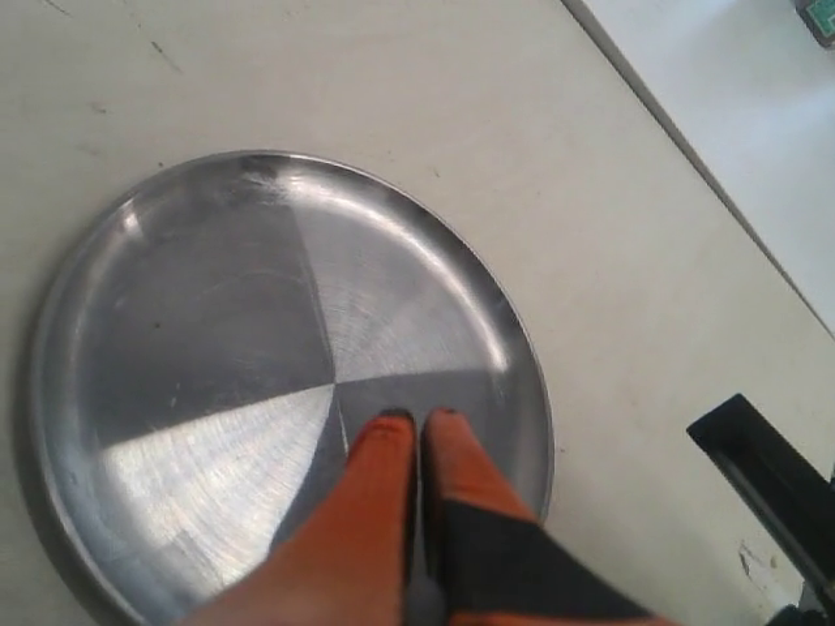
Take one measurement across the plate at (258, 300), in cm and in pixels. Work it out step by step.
Actual span: about 25.7 cm
Opposite edges: (33, 434), (507, 297)
Span in the image = sqrt((507 - 33)^2 + (434 - 297)^2) = 493 px
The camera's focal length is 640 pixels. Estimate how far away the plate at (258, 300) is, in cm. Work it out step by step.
Depth = focal length * actual span / span in the image = 640 * 25.7 / 493 = 33.4 cm
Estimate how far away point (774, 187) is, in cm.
73.3
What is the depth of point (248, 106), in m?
0.38
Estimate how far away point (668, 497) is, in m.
0.42
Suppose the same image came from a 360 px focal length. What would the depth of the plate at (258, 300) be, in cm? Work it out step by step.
Depth = focal length * actual span / span in the image = 360 * 25.7 / 493 = 18.8 cm
